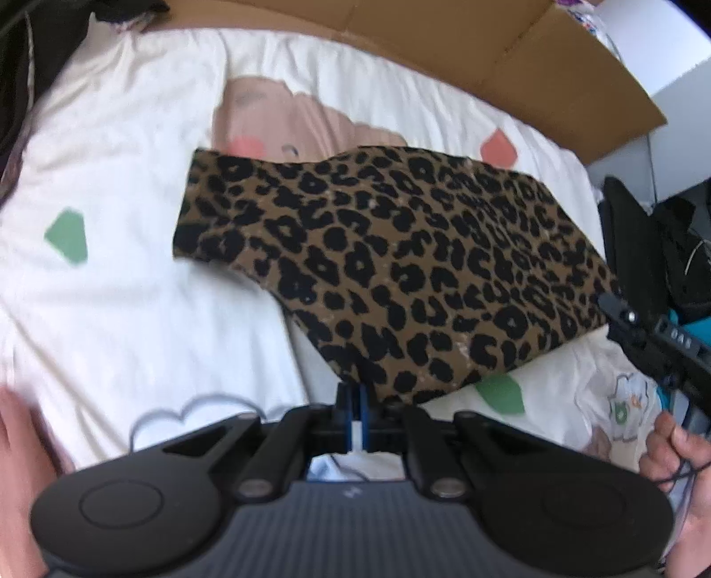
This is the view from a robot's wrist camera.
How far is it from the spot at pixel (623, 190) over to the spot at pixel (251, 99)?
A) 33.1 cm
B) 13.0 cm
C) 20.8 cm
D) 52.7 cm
D) 52.7 cm
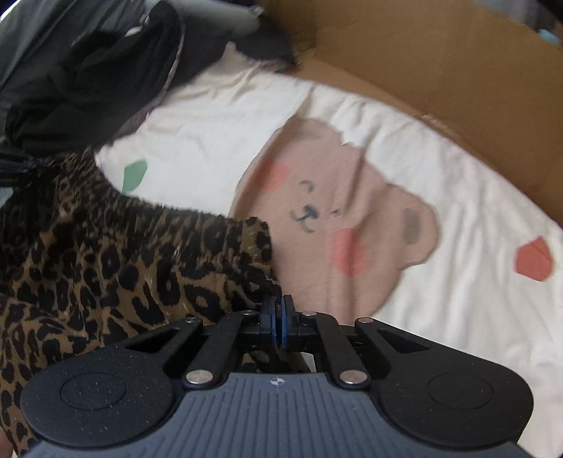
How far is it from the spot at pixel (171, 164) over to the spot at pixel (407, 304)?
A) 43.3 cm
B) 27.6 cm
B) 27.6 cm
